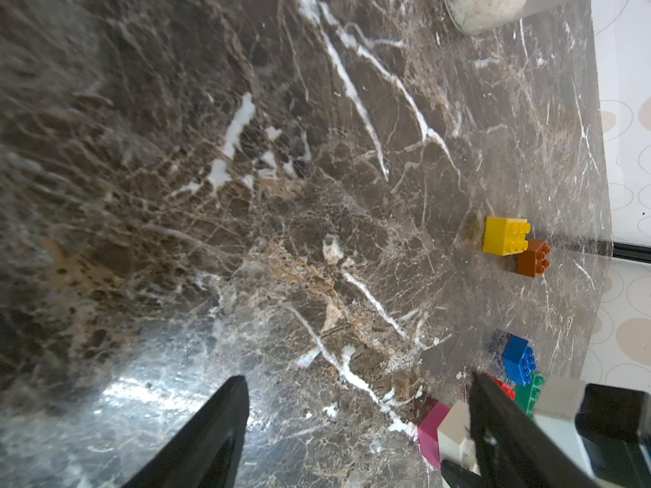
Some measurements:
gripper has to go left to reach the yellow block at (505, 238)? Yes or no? no
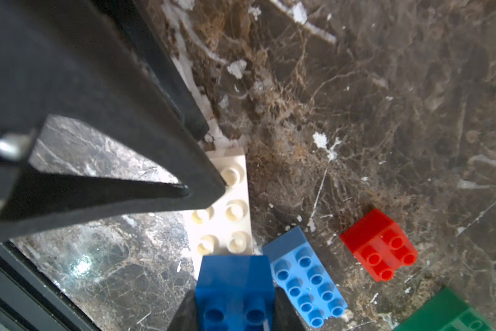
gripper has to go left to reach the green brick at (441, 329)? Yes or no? no
